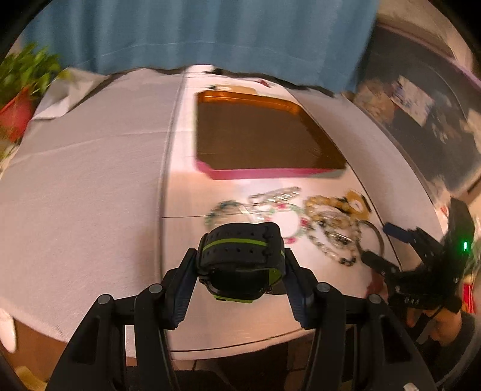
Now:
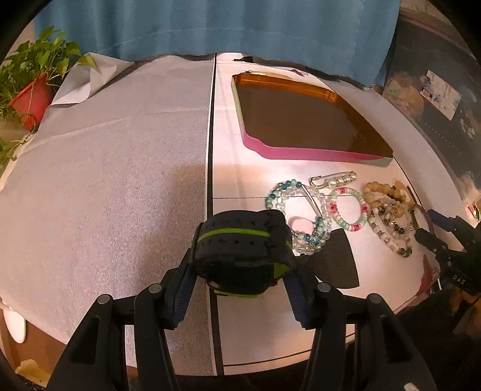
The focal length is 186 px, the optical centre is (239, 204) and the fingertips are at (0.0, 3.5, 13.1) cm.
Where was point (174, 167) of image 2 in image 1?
[134, 188]
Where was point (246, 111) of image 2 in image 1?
[203, 132]
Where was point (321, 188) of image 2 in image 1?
[260, 205]
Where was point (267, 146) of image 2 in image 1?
[214, 168]
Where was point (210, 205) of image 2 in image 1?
[161, 224]
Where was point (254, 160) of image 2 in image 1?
[202, 181]
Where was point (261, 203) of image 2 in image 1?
[203, 220]
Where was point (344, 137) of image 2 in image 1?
[297, 151]
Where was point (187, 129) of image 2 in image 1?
[148, 152]
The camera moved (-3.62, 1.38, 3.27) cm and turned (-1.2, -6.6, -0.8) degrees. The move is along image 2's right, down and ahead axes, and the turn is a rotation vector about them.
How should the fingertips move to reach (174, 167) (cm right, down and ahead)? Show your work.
In image 1: (134, 188)
Lens distortion: large, but it mostly cancels out here
Corrected for the turn = (134, 188) rotated by (1.2, 6.6, 0.8) degrees = (161, 184)
Disparity in y = 184 - 167 = 17 px
Pixels from centre = 184 - 204 = -20 px
Depth = (focal length * move down - pixels from centre * move ahead) / disparity = (186 * 1.38 - (-20) * 3.27) / 17 = (256.68 - (-65.4)) / 17 = 322.08 / 17 = 18.9 cm
Right of the camera ~ -7.0 cm
Down from the camera ~ -4.0 cm
Offset = (right, down, depth) - fingertips = (-7.0, -4.0, 18.9) - (0.0, 3.5, 13.1) = (-7.0, -7.5, 5.8) cm
If I closed now, would that point be between the fingertips? no
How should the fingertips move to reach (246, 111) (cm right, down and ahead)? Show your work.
In image 1: (203, 132)
Lens distortion: too large to triangulate
Estimated depth ~ 25.5 cm
Right of the camera ~ 1.2 cm
Down from the camera ~ -14.0 cm
Offset = (right, down, depth) - fingertips = (1.2, -14.0, 25.5) - (0.0, 3.5, 13.1) = (1.2, -17.5, 12.4) cm
If I closed now, would that point be between the fingertips? no
